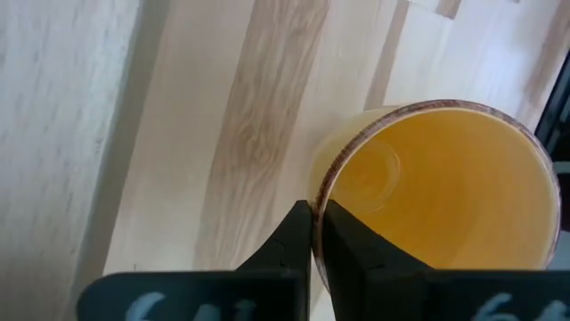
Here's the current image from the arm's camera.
Where along the depth axis is the spot at pixel (451, 276), counting from the camera, in cm? Leave out the unit.
3.5

What's the camera depth reading for the orange mug at (437, 193), in cm? Leave out the unit.
14.3

What is the distance between the orange mug at (437, 193) and the spot at pixel (451, 276), measured point to point, in cm? Leave out the unit.
12.2

The spot at pixel (29, 137) is how far from the camera, in cm? Leave out the unit.
17.4

Estimate how far from the lens the spot at pixel (270, 71) is. Use cm. Leave out the unit.
19.0

From this vantage point, how far off is the spot at pixel (26, 167), in cm? Leave out the unit.
17.7

Which is further off, the spot at pixel (458, 143) or the spot at pixel (27, 257)?
spot at pixel (27, 257)

